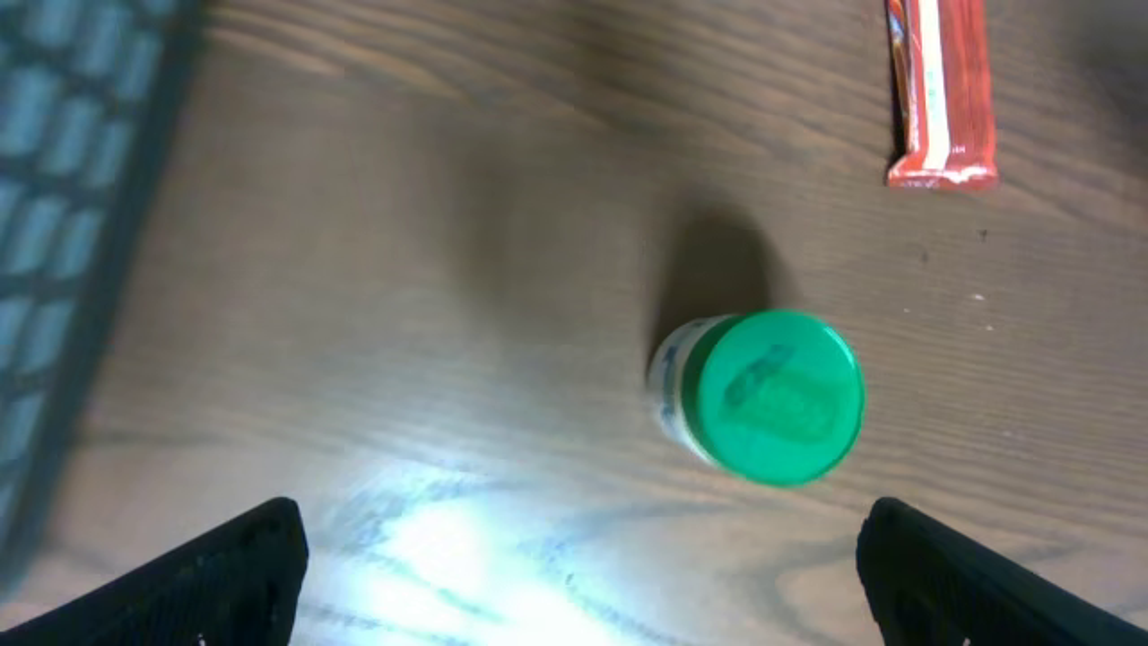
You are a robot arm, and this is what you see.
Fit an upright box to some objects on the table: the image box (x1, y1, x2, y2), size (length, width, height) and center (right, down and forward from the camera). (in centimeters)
green lid container: [648, 310, 865, 486], [6.8, 6.2, 8.5], [7.0, 2.8, 25.5] cm

